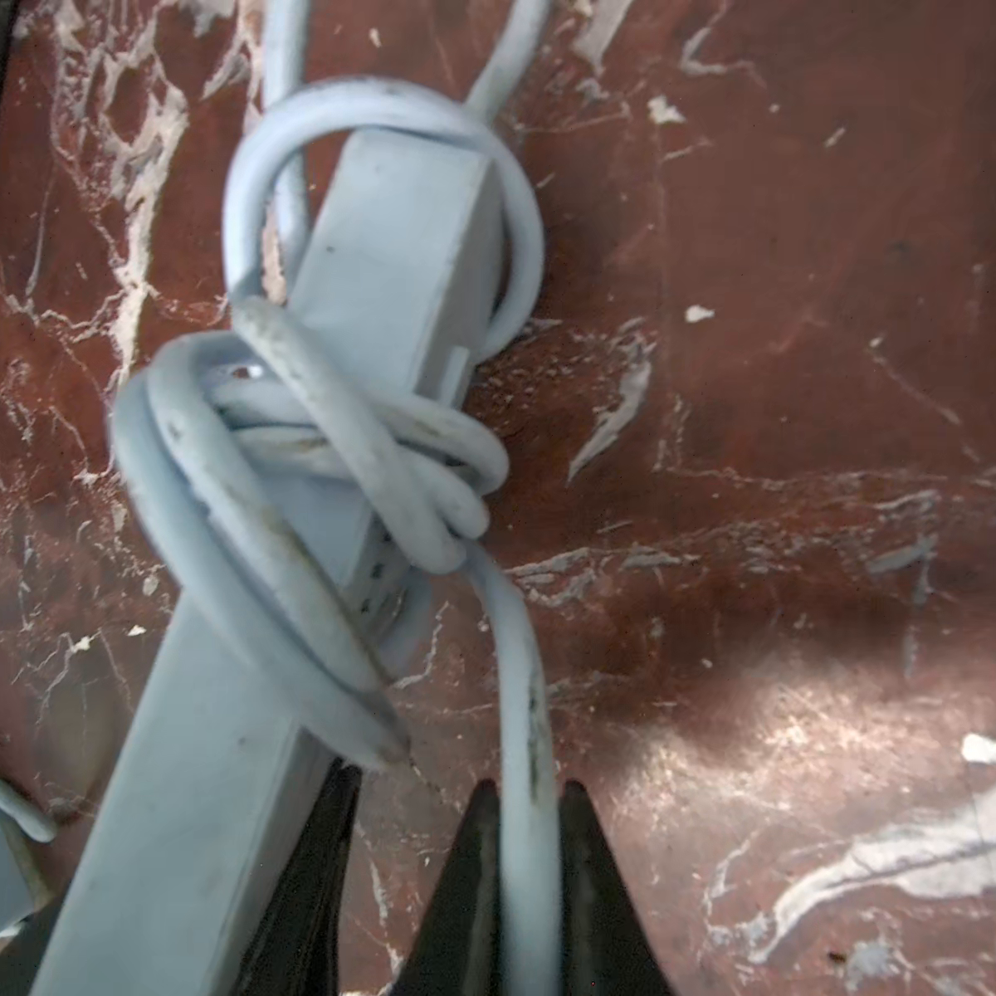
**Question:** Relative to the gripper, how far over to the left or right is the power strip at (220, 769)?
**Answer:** I need to move sideways to line up with the power strip at (220, 769), and the move is 4.8 cm to the left.

